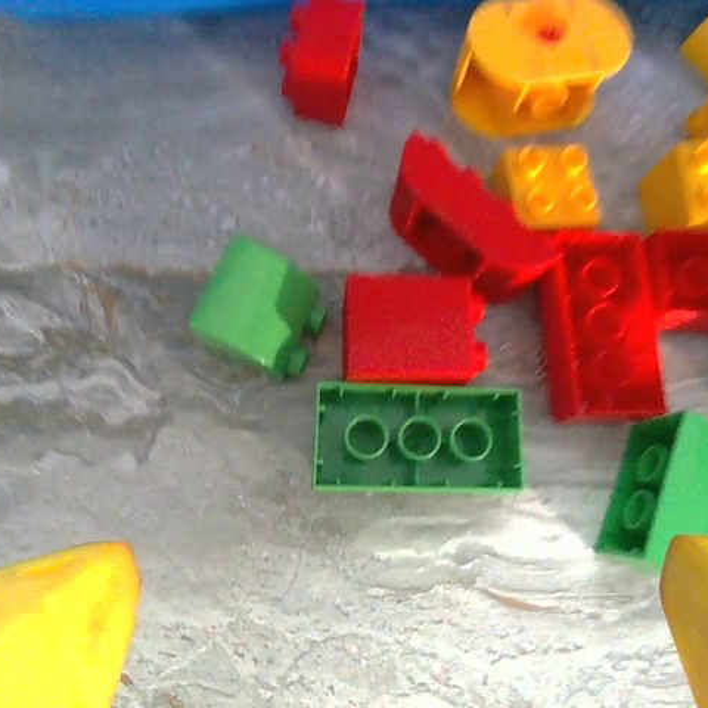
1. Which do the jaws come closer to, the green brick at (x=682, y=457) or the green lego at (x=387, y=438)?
If you compare the green brick at (x=682, y=457) and the green lego at (x=387, y=438), the one nearest the gripper jaws is the green lego.
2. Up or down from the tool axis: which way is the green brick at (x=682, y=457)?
To aim directly at the green brick at (x=682, y=457), the end effector must shift, in its own frame, down.
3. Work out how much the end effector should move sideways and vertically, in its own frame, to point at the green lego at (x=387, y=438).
To center the green lego at (x=387, y=438) on the tool axis, the gripper moves 0.3 cm to the left and 2.5 cm down.
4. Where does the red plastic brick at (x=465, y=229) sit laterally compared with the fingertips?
For the fingers to line up with the red plastic brick at (x=465, y=229), the hand should shift 2.1 cm to the right.
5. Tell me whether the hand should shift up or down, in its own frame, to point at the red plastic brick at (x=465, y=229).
To aim directly at the red plastic brick at (x=465, y=229), the end effector must shift, in its own frame, up.
